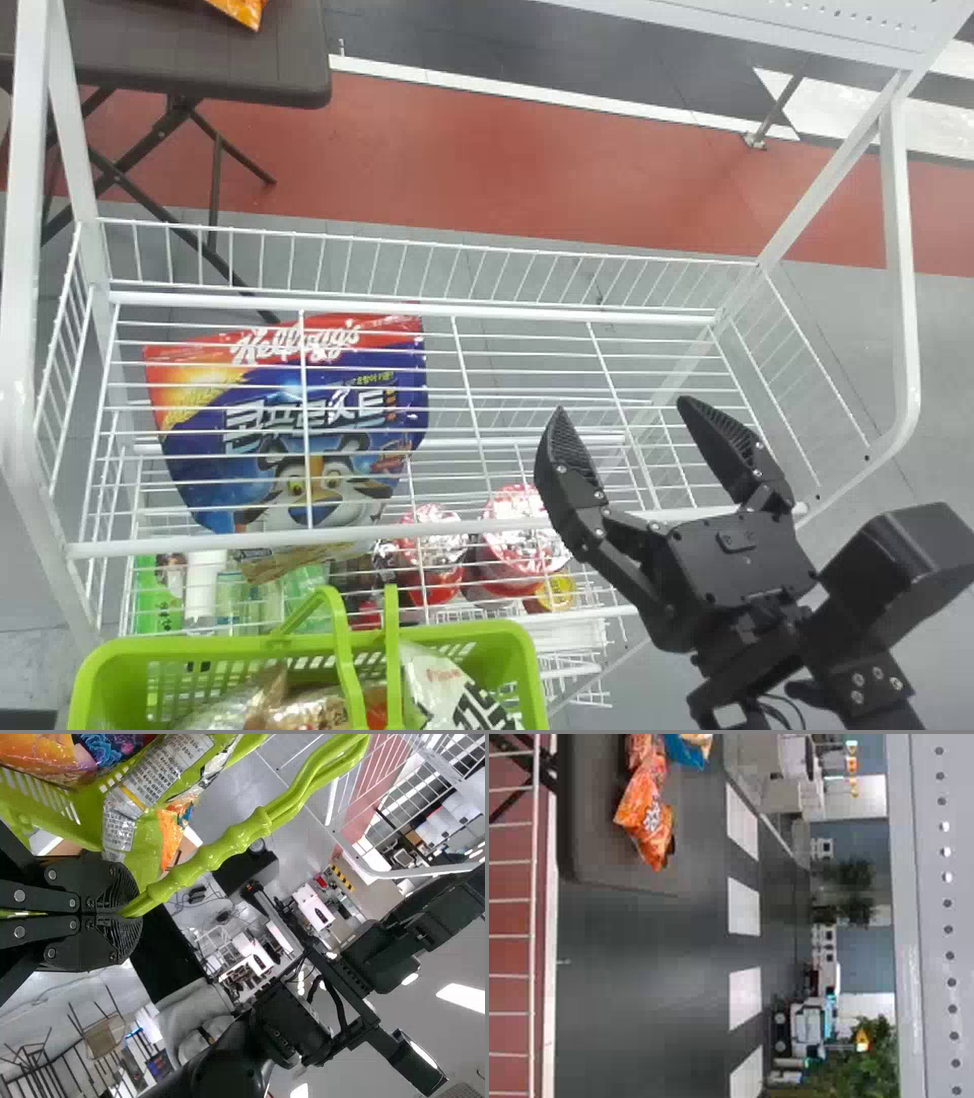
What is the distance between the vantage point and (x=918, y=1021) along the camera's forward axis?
39.7cm

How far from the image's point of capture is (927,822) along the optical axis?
39.8cm

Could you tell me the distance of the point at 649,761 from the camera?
1419 millimetres

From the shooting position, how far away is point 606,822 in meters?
1.295

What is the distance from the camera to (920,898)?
0.398 metres
